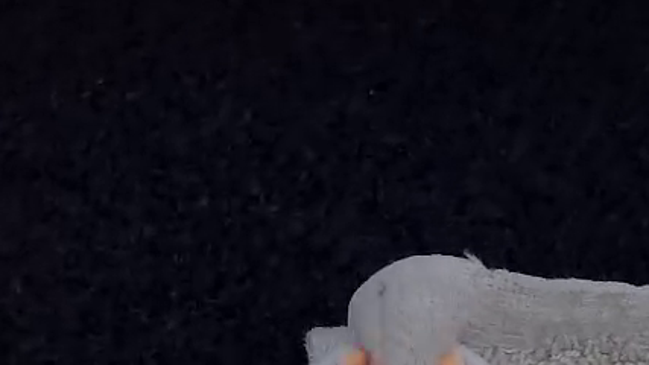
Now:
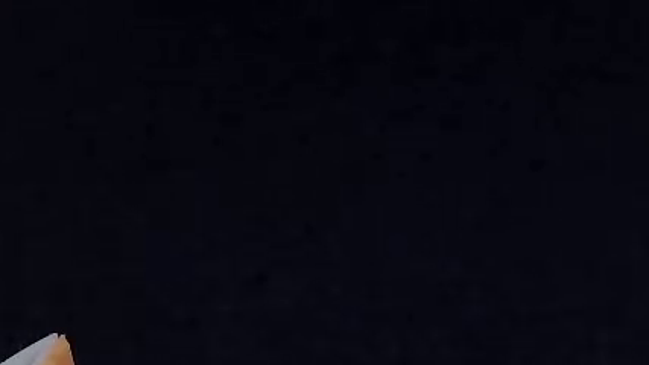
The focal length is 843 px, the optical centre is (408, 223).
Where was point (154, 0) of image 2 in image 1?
out of view
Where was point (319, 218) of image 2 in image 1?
out of view
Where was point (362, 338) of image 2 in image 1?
out of view
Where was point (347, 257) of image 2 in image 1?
out of view
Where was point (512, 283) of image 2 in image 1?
out of view
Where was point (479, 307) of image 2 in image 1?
out of view
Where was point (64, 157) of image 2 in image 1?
out of view
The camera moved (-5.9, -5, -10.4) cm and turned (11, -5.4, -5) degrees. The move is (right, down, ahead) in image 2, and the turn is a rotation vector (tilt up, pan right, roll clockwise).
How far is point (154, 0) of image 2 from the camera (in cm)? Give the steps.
Match in image 1: out of view, so can't triangulate
Depth by eye ≈ 34.1 cm
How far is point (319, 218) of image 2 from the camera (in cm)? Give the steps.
Match in image 1: out of view, so can't triangulate
Depth by eye ≈ 29.5 cm
